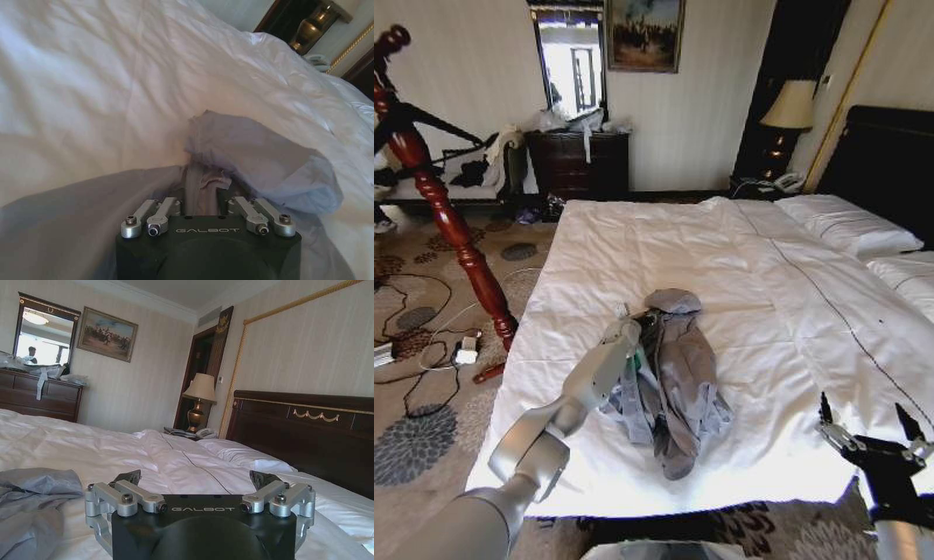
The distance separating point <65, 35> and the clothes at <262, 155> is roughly 11.6 inches.
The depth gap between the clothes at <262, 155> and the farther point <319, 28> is 67.9 inches.
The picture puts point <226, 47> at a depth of 31.6 inches.
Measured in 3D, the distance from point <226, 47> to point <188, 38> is 9.5 inches.
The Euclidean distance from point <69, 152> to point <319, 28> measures 94.8 inches.
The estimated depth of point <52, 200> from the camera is 6.5 inches.
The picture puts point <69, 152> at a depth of 8.0 inches.
